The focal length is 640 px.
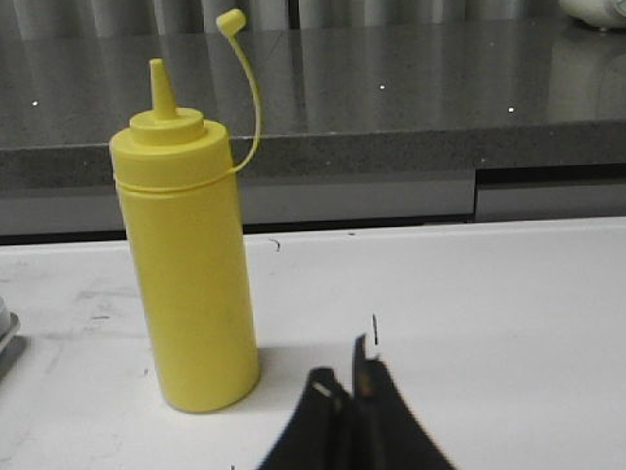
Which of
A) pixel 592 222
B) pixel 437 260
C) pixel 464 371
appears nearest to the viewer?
pixel 464 371

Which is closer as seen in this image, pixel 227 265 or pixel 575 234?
pixel 227 265

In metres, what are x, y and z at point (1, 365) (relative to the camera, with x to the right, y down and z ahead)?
(-0.211, 0.089, 0.446)

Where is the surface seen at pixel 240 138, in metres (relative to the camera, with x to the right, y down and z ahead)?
(-0.063, -0.085, 0.564)

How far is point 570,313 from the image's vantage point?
0.46 metres

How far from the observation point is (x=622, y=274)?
49.9cm

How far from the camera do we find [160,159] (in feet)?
1.04

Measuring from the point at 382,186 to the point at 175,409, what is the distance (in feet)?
0.96

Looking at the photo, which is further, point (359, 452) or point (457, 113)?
point (457, 113)

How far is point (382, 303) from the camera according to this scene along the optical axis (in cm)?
48.6

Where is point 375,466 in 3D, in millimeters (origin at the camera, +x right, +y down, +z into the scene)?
(8, 29, 79)

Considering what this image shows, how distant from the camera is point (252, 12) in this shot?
3.758ft

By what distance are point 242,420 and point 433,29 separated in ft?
2.73

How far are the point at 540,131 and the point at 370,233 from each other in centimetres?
17.4

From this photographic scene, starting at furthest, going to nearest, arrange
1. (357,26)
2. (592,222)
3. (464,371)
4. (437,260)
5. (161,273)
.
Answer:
(357,26), (592,222), (437,260), (464,371), (161,273)

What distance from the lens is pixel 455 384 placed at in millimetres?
397

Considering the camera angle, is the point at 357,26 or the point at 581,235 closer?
the point at 581,235

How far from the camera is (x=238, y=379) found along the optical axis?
38.9cm

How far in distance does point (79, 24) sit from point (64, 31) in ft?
0.10

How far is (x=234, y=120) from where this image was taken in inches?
24.42

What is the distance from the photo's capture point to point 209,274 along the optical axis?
0.35 m

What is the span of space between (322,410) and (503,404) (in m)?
0.31

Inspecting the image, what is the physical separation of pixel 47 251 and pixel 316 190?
254 millimetres
